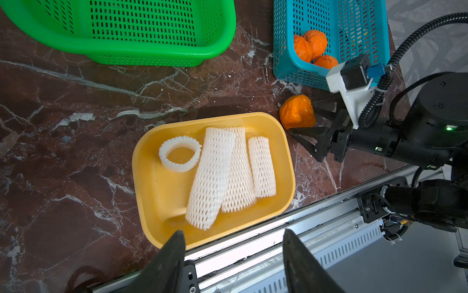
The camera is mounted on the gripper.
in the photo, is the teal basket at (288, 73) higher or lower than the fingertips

In the photo, the teal basket at (288, 73) appears higher than the fingertips.

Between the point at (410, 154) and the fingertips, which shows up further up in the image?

The point at (410, 154) is further up in the image.

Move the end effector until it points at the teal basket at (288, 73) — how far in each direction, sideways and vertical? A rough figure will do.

Roughly 4 inches right and 2 inches up.

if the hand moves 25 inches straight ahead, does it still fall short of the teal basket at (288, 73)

No.

